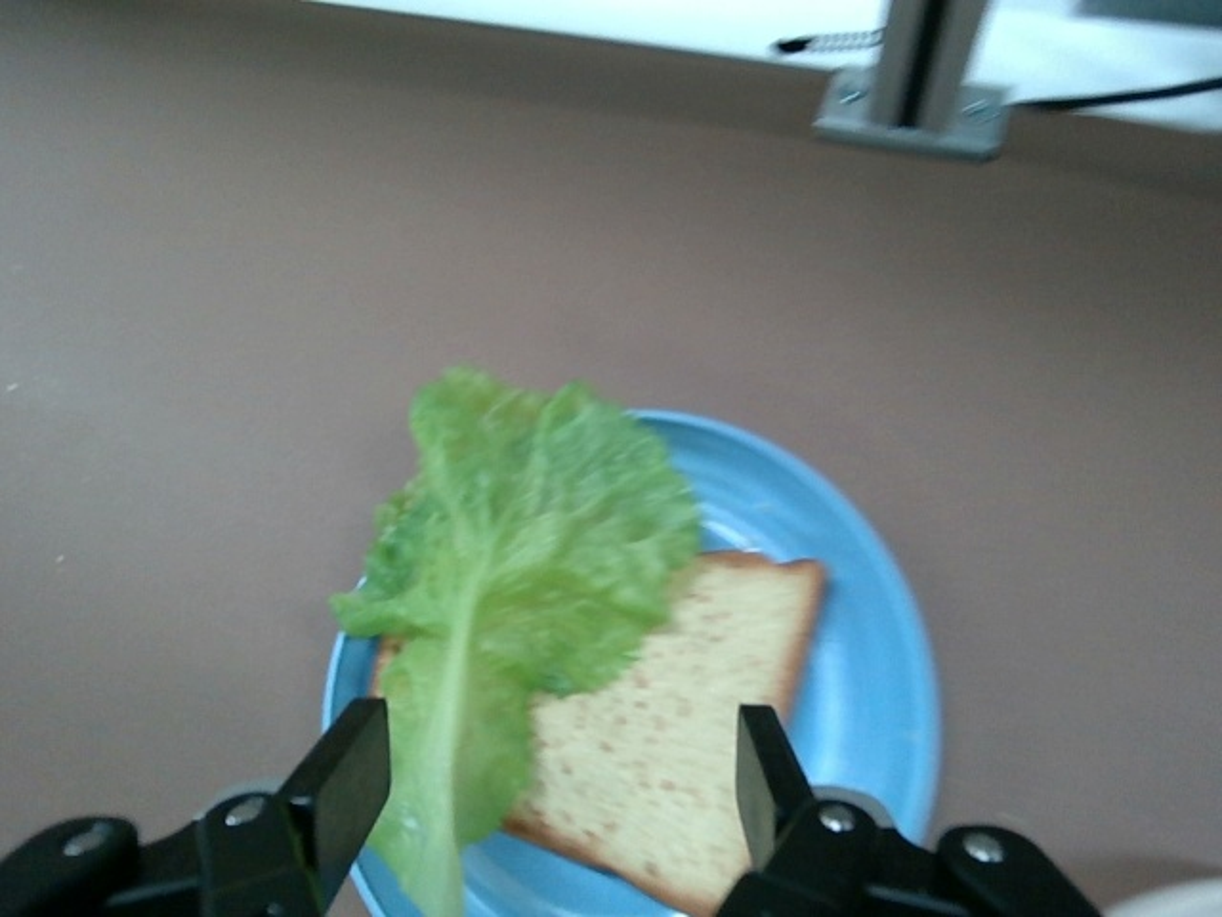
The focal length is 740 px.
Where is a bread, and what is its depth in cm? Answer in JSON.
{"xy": [631, 797], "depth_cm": 22.8}
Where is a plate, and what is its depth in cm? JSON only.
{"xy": [863, 726], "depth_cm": 23.5}
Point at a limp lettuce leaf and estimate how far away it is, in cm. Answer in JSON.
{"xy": [527, 553], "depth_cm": 23.8}
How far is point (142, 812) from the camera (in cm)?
27.1
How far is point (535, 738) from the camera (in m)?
0.239
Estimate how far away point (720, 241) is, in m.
0.342
